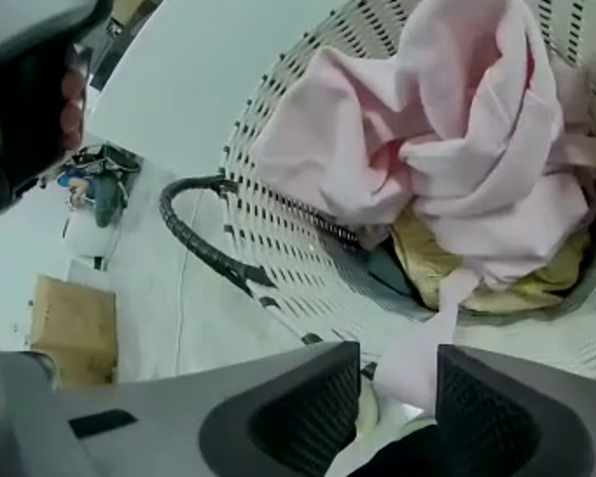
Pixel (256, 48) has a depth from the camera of 59.6 centimetres.
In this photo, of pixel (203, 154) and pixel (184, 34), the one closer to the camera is pixel (184, 34).
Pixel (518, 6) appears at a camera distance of 7.7 centimetres.
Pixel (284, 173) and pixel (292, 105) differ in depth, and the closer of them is pixel (292, 105).
